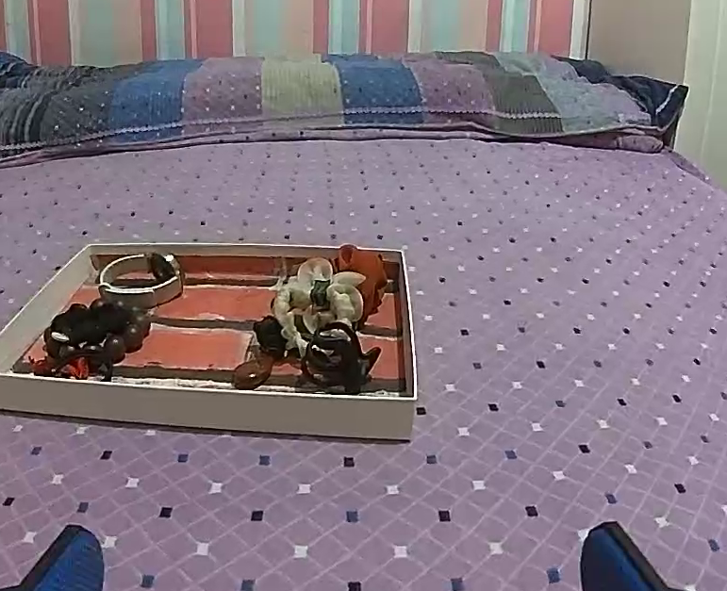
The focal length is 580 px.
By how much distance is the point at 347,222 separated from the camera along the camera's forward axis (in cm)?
72.5

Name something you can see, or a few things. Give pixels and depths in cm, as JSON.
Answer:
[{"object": "shallow white cardboard tray", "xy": [187, 413], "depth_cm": 37.1}, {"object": "bare brick-printed strip", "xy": [206, 337], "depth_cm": 48.2}]

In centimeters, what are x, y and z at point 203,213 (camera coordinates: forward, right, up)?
(74.6, -20.9, 11.1)

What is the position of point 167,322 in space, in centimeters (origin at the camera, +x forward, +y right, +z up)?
(50.0, -17.4, -2.2)

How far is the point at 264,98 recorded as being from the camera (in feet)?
3.803

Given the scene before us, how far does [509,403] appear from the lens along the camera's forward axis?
41.7 cm

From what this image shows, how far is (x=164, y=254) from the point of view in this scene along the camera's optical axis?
53.5 centimetres

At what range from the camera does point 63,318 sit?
447 millimetres

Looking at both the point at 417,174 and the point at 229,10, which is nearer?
the point at 417,174

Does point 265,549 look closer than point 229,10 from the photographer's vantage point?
Yes

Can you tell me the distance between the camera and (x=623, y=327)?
0.519m

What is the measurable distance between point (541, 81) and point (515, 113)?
195 mm

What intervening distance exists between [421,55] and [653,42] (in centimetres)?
65.2

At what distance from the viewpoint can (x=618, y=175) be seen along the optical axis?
42.12 inches

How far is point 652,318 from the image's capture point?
539 millimetres

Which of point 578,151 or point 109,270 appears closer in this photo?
point 109,270

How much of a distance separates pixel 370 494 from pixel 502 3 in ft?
5.776

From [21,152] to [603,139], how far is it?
51.60 inches
